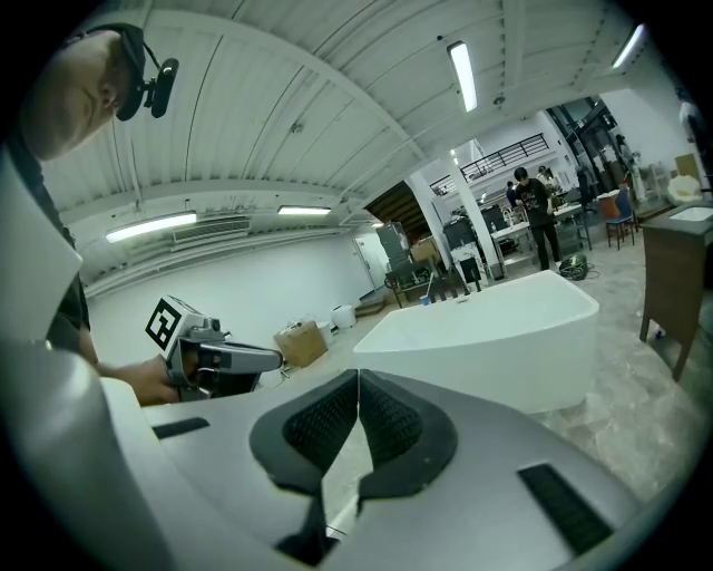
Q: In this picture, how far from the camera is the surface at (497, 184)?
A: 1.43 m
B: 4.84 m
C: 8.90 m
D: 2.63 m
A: B
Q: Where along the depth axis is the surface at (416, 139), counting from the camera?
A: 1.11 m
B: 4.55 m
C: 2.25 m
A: C
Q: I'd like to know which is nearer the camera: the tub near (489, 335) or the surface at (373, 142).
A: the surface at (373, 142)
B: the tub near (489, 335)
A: B
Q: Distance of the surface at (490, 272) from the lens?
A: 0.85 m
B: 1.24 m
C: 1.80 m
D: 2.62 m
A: D
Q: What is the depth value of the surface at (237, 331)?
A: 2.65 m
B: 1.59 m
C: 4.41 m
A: A
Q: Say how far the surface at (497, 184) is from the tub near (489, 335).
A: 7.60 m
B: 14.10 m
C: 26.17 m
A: A
